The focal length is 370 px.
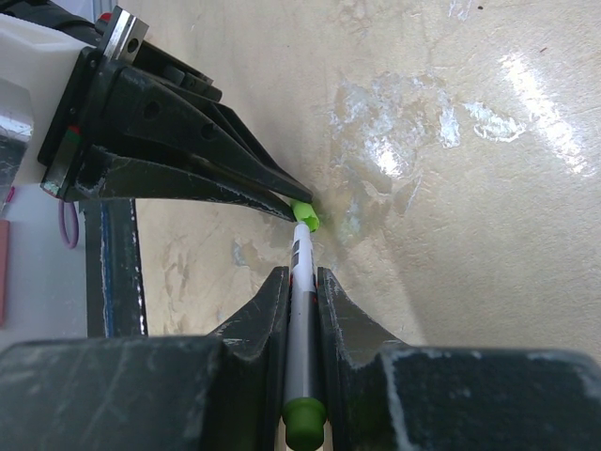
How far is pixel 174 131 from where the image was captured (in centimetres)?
16.0

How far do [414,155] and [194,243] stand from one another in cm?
20.1

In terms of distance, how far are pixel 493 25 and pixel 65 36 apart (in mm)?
189

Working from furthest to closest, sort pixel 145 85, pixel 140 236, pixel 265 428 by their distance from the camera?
pixel 140 236 → pixel 145 85 → pixel 265 428

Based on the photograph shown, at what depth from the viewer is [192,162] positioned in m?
0.186

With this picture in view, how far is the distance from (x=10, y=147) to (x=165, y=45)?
1.254 ft

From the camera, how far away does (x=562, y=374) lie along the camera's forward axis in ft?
0.108

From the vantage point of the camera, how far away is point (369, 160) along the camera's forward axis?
0.215 m

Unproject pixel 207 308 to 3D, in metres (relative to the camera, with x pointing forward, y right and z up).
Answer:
(0.292, -0.080, -0.061)

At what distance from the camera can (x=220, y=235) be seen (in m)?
0.295

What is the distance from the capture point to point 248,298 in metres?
0.263

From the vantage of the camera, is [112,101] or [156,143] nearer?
[112,101]

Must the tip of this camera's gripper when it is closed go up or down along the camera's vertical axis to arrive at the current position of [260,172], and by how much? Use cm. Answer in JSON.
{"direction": "up", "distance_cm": 5.0}

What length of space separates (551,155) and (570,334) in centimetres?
7.4

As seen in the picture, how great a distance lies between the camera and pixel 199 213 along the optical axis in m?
0.318

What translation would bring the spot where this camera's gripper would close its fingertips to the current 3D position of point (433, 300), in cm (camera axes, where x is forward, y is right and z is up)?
(3.0, 6.3, -1.6)

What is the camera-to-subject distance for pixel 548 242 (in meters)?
0.152

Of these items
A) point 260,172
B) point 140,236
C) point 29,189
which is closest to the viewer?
point 260,172

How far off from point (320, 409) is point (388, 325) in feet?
0.385

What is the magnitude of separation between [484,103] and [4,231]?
2.746 feet

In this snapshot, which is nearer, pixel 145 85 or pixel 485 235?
pixel 145 85

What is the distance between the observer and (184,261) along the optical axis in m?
0.323

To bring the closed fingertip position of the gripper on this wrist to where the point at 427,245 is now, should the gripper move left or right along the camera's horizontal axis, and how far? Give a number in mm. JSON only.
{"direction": "right", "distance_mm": 62}

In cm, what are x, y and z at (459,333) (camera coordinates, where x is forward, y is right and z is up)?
(16.9, 7.0, -4.7)

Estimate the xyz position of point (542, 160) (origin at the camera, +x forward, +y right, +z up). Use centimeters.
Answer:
(15.8, 10.2, 3.1)

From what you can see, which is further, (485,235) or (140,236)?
(140,236)

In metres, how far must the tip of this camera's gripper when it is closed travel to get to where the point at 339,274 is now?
0.071
